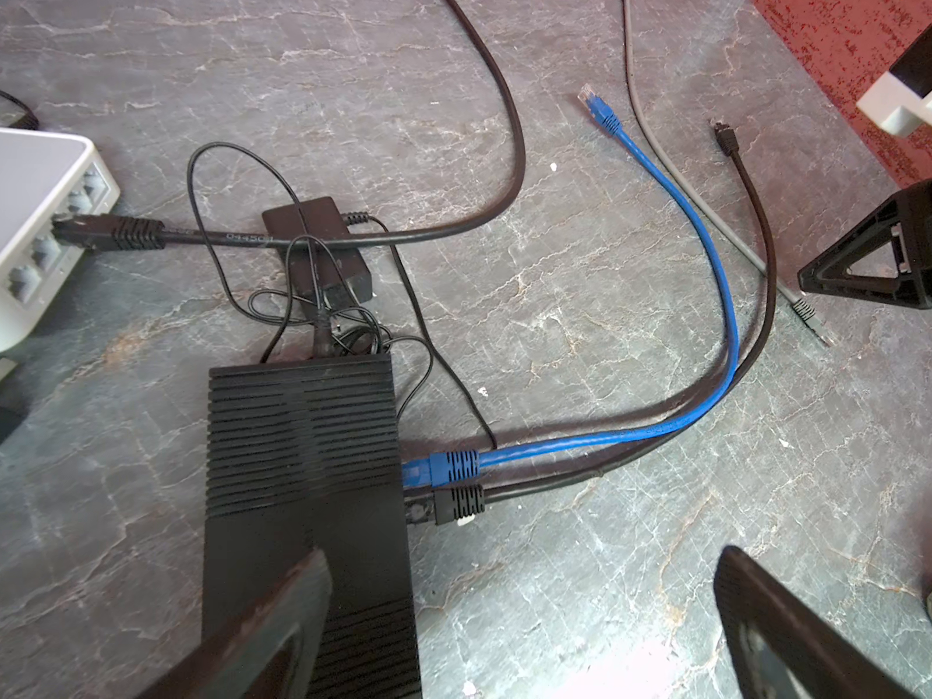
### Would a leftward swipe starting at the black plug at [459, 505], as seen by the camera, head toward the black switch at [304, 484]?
yes

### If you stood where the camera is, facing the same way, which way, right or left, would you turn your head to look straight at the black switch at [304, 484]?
left

